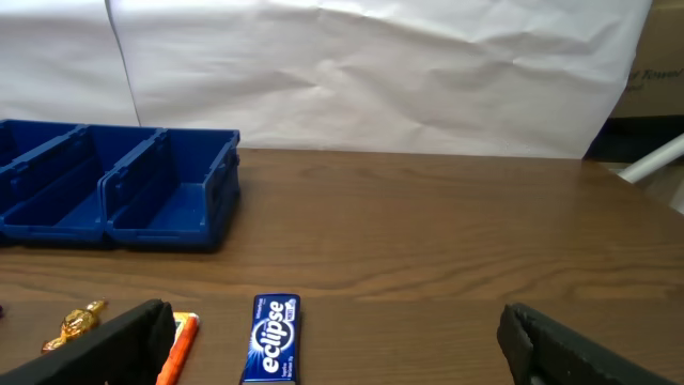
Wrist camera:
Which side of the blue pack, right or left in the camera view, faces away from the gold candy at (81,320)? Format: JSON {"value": "right"}
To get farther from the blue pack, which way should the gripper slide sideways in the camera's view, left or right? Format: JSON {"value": "right"}
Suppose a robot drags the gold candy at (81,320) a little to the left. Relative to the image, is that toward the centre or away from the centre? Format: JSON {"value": "away from the centre"}
